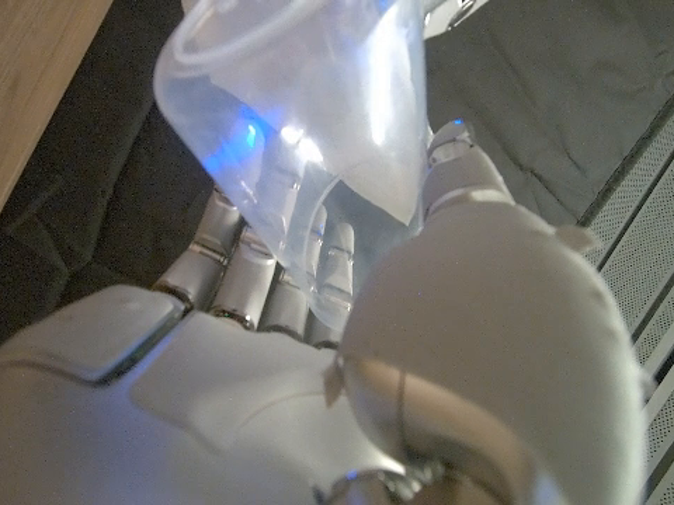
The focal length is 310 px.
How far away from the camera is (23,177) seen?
1.125 feet

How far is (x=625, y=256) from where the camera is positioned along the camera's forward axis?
685mm

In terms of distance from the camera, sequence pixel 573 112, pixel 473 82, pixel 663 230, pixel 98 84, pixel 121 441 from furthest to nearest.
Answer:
1. pixel 663 230
2. pixel 573 112
3. pixel 473 82
4. pixel 98 84
5. pixel 121 441

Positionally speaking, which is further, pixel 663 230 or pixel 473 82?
pixel 663 230

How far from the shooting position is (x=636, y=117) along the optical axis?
2.147 ft

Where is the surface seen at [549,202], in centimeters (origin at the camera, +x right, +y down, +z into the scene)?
(40.3, -8.7, 64.8)

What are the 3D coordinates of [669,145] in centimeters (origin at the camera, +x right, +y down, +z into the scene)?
(61.9, -18.6, 66.4)

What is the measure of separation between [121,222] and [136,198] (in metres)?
0.037

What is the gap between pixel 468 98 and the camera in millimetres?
535

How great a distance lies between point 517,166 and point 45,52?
0.682 m

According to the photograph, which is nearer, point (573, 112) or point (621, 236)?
point (573, 112)

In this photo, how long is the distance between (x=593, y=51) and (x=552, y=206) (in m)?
0.243

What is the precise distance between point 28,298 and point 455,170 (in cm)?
53.1

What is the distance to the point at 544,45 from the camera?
1.822 feet

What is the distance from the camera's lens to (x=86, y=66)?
1.133 feet

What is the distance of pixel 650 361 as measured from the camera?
68.5 cm

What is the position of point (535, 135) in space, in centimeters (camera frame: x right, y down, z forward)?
(34.5, -19.0, 59.6)

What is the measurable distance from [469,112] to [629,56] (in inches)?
12.38

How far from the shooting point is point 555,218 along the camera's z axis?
66.3 centimetres

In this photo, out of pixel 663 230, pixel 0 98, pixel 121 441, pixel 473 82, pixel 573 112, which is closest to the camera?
pixel 121 441

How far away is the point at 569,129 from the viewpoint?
2.023ft

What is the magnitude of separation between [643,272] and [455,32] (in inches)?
23.06

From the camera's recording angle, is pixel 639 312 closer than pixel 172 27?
No
